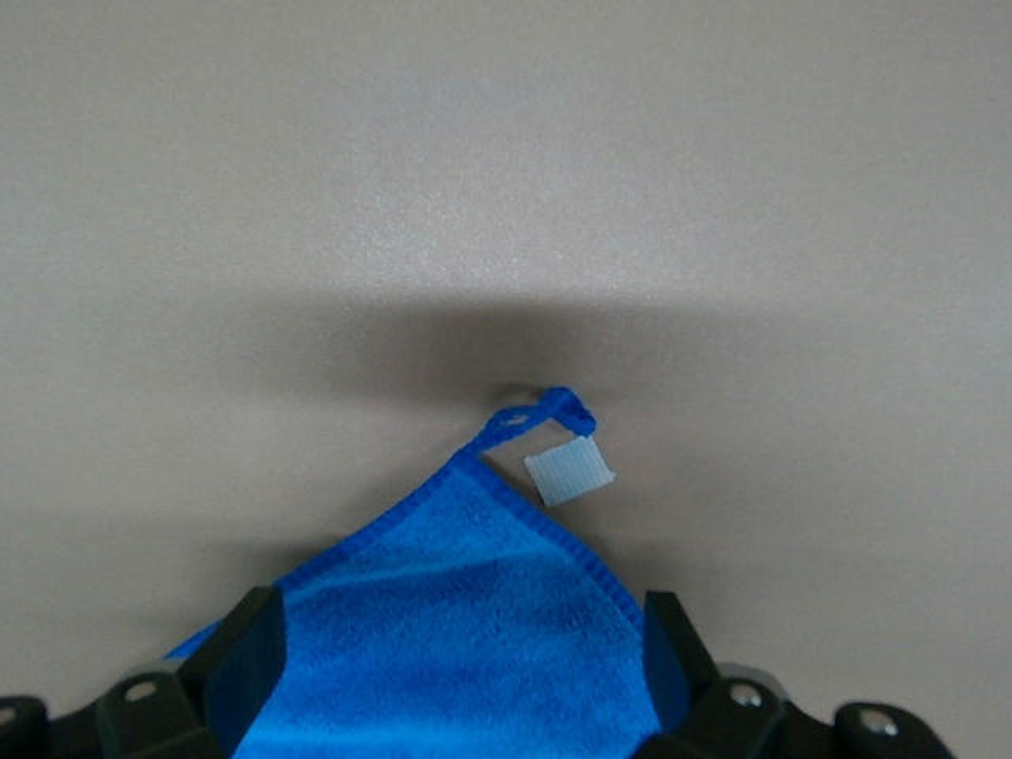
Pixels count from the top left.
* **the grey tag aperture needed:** 2.2 cm.
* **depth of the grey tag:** 18.6 cm.
